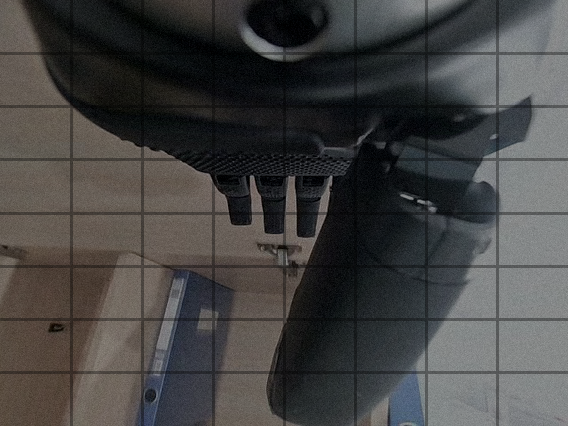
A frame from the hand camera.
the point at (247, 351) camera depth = 57.5 centimetres
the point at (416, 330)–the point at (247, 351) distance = 58.6 centimetres
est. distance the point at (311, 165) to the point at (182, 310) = 40.0 centimetres
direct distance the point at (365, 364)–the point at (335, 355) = 0.8 centimetres
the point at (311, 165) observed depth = 8.2 centimetres
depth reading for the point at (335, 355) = 6.9 centimetres
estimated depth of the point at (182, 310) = 40.7 centimetres
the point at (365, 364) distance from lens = 6.8 centimetres
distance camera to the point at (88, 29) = 4.5 centimetres
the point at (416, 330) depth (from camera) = 6.3 centimetres
